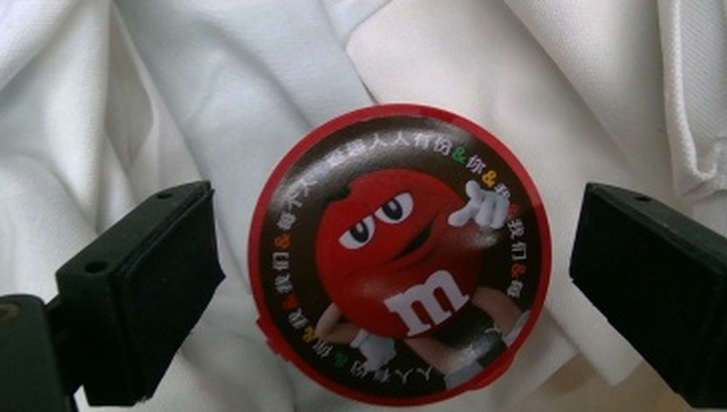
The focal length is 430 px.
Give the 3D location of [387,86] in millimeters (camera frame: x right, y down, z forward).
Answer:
(9, -46, 165)

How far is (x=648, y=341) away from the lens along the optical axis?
79 millimetres

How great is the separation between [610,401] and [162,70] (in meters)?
0.209

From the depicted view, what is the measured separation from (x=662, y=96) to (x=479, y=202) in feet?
0.287

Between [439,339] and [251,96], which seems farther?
[251,96]

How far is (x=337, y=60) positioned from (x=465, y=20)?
0.050m

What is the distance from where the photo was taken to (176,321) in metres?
0.081

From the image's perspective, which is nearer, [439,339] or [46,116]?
[439,339]

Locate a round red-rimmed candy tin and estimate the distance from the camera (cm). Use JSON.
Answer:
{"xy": [399, 255], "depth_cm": 8.8}

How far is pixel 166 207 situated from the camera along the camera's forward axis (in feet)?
0.278

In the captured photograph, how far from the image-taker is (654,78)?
0.430ft

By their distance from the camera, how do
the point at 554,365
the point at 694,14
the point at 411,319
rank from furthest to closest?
the point at 554,365 → the point at 694,14 → the point at 411,319

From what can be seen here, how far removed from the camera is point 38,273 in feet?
0.364

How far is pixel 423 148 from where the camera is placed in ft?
0.291

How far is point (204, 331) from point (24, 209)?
0.059 m

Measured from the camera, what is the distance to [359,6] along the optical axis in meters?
0.168

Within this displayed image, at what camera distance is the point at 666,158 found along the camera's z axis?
13.8cm

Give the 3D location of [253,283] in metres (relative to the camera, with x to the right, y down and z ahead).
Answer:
(-0.023, 0.016, 0.090)
